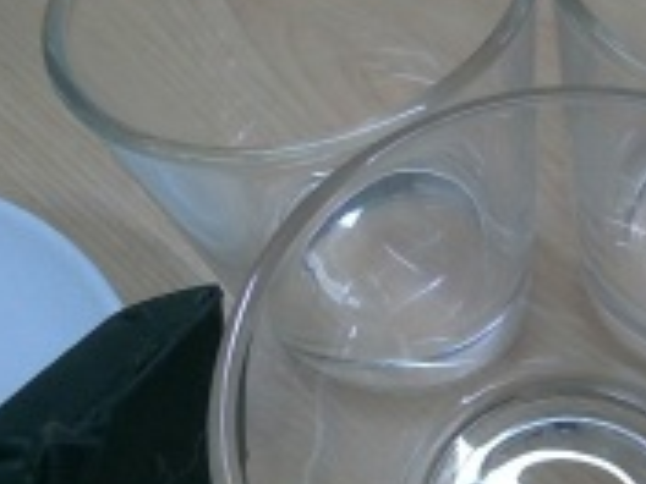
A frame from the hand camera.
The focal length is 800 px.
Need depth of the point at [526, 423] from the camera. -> 6.2 inches.
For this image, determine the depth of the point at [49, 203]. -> 9.1 inches.
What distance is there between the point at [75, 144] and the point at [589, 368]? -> 6.1 inches.
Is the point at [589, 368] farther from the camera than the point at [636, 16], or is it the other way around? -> The point at [589, 368].
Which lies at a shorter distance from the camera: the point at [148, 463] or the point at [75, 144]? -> The point at [148, 463].
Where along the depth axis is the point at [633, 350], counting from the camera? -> 6.2 inches.
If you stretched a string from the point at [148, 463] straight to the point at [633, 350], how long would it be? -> 4.4 inches.
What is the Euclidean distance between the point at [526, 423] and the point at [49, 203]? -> 5.5 inches.
